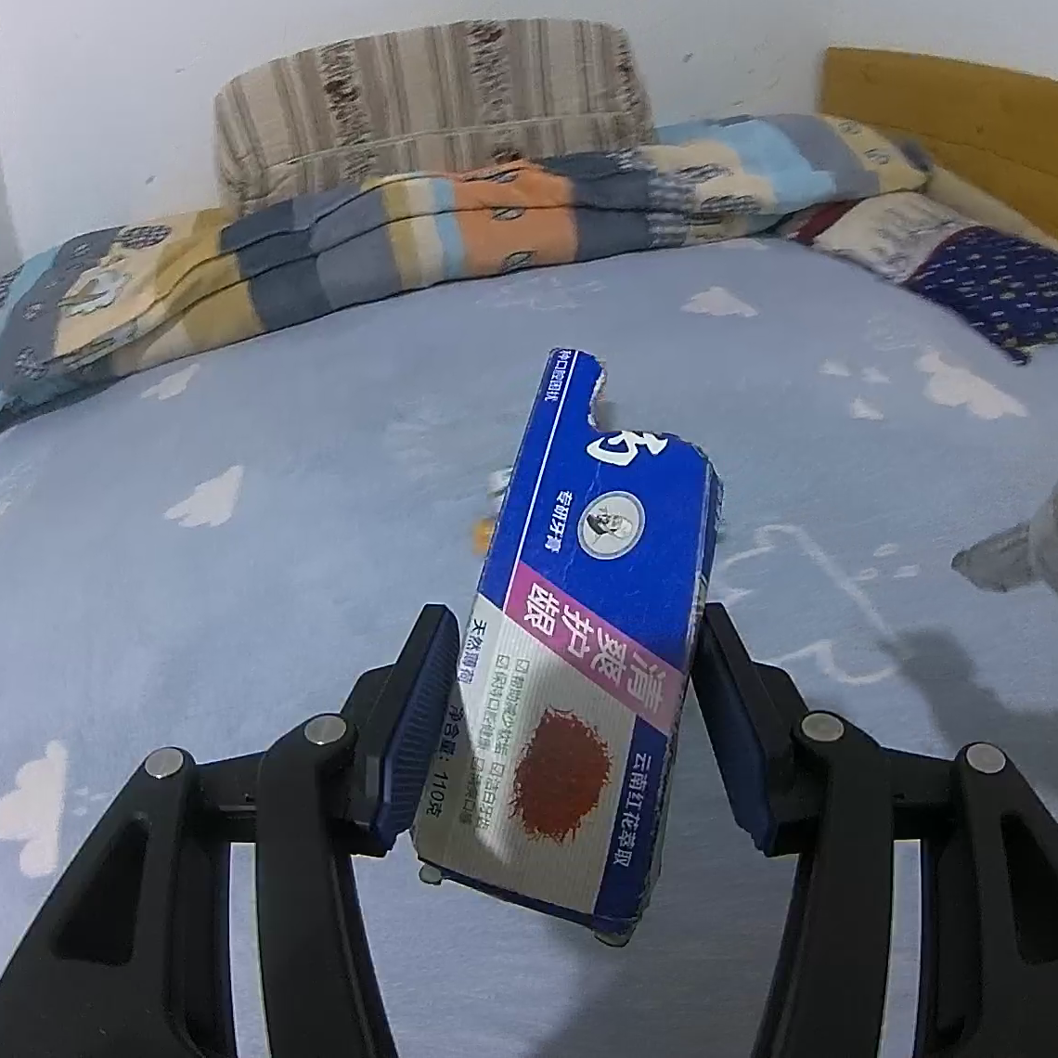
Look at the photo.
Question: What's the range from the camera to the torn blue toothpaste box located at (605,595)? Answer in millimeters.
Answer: The torn blue toothpaste box located at (605,595) sits about 104mm away.

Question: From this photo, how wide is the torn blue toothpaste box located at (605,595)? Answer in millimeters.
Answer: It's about 42mm across.

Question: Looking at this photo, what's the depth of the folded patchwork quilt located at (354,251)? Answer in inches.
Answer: Somewhere near 26.9in.

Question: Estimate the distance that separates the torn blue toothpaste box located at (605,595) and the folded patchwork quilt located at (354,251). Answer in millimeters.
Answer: 722mm

